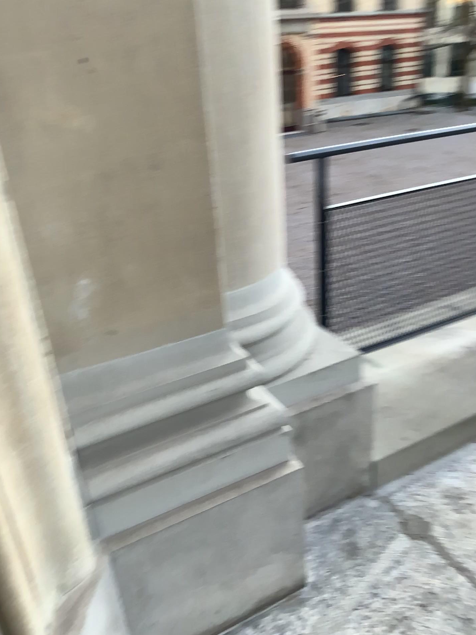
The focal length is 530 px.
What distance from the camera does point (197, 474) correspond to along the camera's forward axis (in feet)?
4.42

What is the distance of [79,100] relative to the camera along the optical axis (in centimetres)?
101

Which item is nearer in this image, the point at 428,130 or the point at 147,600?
the point at 147,600

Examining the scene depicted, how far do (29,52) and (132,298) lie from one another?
1.71 feet

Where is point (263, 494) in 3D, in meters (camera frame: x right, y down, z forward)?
(0.07, 0.47, 1.42)

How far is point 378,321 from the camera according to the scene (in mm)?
2264

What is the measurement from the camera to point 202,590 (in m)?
1.47

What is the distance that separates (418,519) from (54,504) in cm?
131

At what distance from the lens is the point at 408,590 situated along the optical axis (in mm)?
1623

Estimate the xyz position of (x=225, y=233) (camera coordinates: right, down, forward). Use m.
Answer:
(-0.03, -0.20, 1.24)

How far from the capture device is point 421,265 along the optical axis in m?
2.25

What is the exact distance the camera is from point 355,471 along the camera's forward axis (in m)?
1.88

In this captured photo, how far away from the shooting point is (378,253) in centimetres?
212

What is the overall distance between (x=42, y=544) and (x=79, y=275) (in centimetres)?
53

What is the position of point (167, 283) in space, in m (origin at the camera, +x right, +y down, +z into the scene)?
(-0.16, -0.08, 1.23)

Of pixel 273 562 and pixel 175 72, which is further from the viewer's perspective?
pixel 273 562

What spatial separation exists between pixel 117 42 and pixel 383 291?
1518mm

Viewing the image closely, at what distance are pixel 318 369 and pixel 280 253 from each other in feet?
1.26

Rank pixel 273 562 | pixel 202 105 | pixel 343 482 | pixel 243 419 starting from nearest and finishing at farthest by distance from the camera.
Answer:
pixel 202 105 → pixel 243 419 → pixel 273 562 → pixel 343 482

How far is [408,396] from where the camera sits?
2.24 metres

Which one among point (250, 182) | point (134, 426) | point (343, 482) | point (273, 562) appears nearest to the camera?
point (134, 426)

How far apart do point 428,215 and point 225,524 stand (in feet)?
4.83

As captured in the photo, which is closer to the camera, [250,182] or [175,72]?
[175,72]
